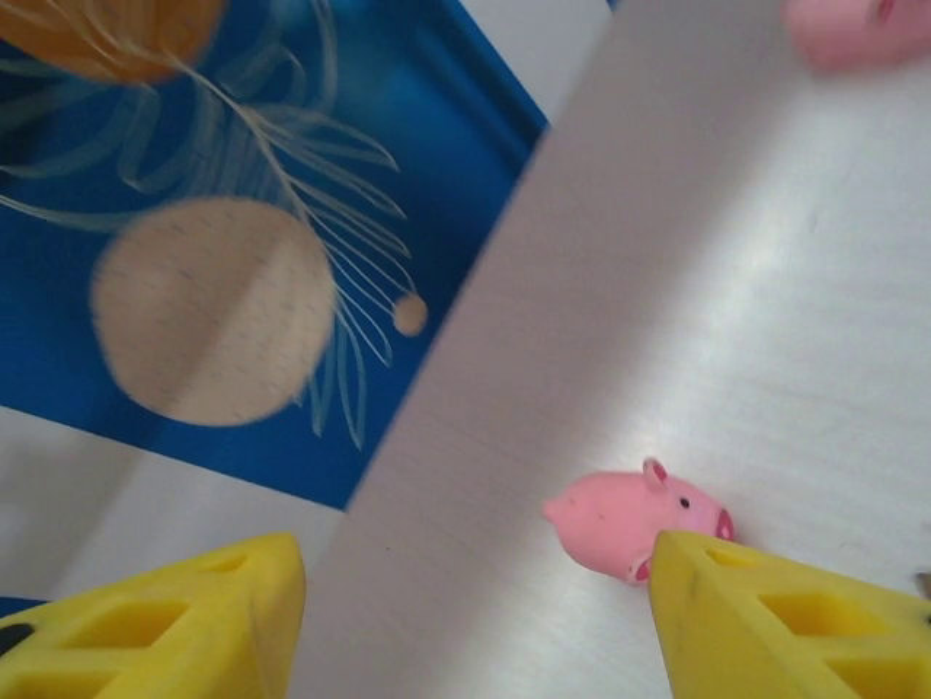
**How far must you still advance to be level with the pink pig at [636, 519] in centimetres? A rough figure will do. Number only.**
5

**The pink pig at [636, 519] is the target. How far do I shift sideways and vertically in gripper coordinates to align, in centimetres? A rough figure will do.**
right: 4 / down: 3

